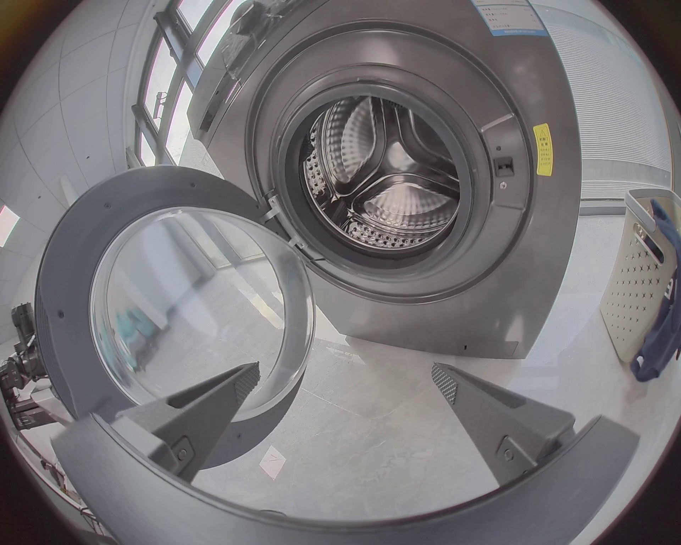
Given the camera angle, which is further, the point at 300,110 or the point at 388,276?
the point at 388,276

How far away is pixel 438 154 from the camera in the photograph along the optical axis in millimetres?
365

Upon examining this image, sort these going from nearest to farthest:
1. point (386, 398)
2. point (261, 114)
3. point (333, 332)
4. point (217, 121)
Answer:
point (261, 114) < point (217, 121) < point (386, 398) < point (333, 332)

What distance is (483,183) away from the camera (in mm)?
159

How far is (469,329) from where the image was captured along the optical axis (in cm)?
31.8

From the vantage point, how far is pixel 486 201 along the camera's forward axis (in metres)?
0.169

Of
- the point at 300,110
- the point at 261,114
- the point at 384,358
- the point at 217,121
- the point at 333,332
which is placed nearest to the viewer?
the point at 300,110

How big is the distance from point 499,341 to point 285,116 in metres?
0.546

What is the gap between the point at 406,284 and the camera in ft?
1.034

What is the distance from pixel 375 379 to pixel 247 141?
65.1 cm

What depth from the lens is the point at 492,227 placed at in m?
0.184

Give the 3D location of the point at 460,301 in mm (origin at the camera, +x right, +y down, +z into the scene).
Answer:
(207, 50, 283)

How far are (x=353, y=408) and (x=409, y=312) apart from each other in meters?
0.330

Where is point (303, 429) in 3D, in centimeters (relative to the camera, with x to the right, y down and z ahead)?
(-11.2, 47.7, 45.1)

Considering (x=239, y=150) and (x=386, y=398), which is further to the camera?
(x=386, y=398)

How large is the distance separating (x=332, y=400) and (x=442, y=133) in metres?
0.652

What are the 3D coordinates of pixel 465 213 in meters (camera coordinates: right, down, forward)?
(0.147, -0.070, 0.187)

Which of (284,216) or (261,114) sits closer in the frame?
(261,114)

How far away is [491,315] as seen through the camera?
26.8cm

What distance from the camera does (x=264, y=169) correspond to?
0.957 ft

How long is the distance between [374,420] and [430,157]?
2.240 feet

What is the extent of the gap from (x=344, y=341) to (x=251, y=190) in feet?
1.875

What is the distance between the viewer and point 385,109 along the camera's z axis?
0.344 meters
